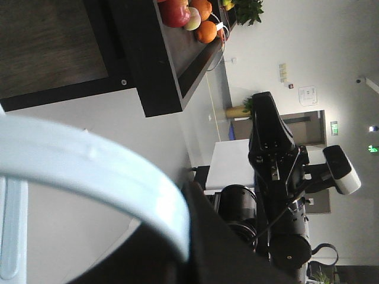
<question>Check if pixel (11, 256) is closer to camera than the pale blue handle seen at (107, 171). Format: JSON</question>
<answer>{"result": false}</answer>
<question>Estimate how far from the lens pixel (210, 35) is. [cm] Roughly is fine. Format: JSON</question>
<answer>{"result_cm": 130}</answer>
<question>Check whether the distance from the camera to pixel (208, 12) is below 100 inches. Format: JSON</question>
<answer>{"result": true}</answer>
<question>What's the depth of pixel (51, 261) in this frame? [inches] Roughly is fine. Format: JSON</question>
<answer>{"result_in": 53}</answer>
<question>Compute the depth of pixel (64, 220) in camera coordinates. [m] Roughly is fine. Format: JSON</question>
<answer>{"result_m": 1.46}</answer>
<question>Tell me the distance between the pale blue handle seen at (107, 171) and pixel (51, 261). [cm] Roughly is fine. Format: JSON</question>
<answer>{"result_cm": 152}</answer>
